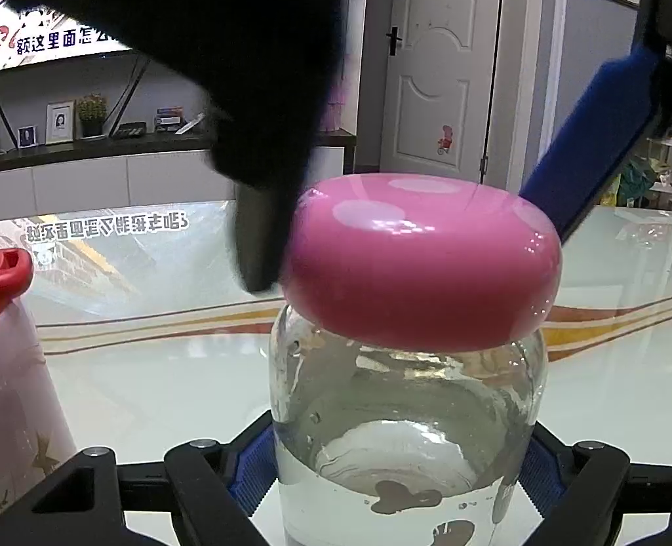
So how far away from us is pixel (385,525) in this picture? 9.5 centimeters
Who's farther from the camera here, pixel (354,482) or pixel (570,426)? Pixel (570,426)
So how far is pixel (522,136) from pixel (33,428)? 224.4 centimeters
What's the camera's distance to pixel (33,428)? 9.2 centimeters
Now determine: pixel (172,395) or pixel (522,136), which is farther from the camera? Pixel (522,136)
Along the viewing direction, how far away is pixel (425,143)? 250.7 centimeters
